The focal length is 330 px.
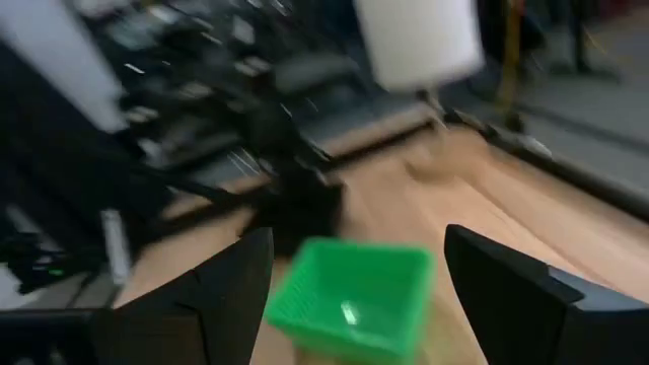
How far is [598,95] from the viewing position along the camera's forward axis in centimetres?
234.9

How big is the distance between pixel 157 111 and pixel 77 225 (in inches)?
23.52

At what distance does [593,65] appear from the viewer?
2.783 meters

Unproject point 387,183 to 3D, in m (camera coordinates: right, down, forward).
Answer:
(0.099, 0.001, 0.599)

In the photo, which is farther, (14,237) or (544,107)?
(544,107)

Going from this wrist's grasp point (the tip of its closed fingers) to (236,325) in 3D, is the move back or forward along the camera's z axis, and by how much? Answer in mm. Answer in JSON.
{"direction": "back", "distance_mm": 35}

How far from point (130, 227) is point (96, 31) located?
10.447ft

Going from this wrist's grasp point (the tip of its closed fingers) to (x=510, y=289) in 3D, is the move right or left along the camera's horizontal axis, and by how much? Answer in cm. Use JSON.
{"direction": "right", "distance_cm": 2.9}

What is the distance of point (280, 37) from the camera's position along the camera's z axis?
0.415m

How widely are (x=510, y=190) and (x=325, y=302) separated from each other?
30.6 centimetres

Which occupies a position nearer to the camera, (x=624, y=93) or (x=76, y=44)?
(x=624, y=93)

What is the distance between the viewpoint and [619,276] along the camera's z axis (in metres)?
0.311

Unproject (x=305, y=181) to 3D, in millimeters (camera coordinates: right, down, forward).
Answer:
(-58, -1, 692)

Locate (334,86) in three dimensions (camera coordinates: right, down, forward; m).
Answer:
(0.003, -0.306, 1.048)

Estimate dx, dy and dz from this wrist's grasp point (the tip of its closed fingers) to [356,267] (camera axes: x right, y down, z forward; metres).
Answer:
(0.016, 0.079, 0.270)

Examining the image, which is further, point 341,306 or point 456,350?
point 341,306

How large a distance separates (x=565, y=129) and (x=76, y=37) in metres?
3.935

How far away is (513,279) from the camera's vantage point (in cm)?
7.2

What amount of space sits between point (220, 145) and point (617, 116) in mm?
2394

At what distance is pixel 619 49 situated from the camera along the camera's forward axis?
2.910 m

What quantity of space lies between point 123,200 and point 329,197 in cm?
43.0

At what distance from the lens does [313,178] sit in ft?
2.267

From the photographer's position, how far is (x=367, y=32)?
493 mm

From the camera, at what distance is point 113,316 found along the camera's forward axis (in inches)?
1.51

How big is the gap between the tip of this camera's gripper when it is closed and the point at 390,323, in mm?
276

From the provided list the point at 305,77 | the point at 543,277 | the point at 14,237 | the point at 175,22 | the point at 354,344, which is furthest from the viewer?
the point at 305,77

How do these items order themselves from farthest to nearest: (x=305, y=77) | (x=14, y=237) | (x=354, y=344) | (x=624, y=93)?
(x=624, y=93)
(x=305, y=77)
(x=14, y=237)
(x=354, y=344)
